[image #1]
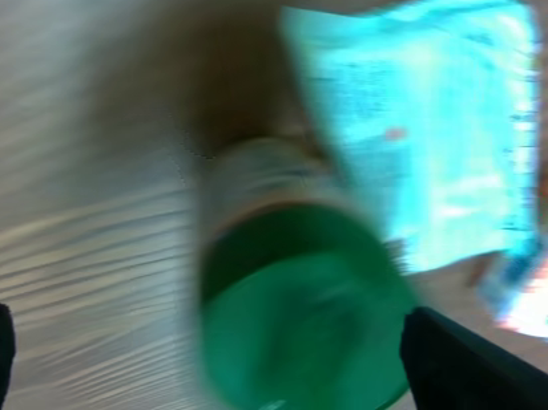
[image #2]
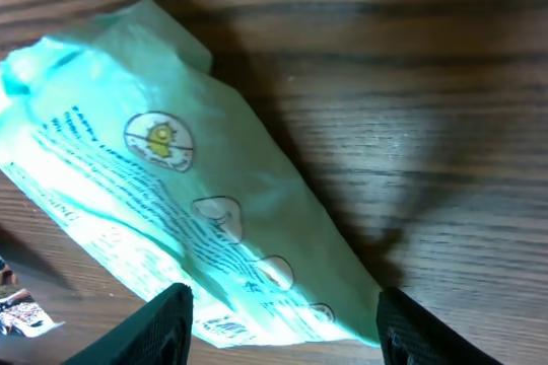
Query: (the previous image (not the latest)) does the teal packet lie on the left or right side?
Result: Right.
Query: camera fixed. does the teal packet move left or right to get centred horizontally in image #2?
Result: Right.
